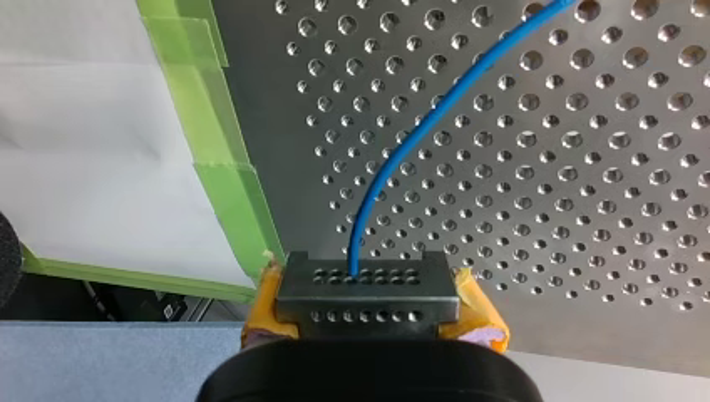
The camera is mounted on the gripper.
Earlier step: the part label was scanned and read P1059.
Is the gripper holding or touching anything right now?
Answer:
Yes, it appears to be holding a dark grey block with rows of holes between its yellowish-orange fingers.
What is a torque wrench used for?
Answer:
It is used to tighten a bolt or nut to a chosen amount of turning force.
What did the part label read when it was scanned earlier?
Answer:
The part label read P1059.
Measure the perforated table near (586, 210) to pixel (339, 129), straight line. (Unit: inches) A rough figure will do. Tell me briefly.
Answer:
Estimated: 5 inches.
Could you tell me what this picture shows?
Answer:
A gripper is at a dark block with rows of holes, with a blue cable rising from the block in front of a metal surface full of holes, next to a white area edged with green tape.
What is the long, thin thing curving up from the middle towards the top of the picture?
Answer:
It is a blue cable or tube.
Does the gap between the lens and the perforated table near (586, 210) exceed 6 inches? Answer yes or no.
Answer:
yes
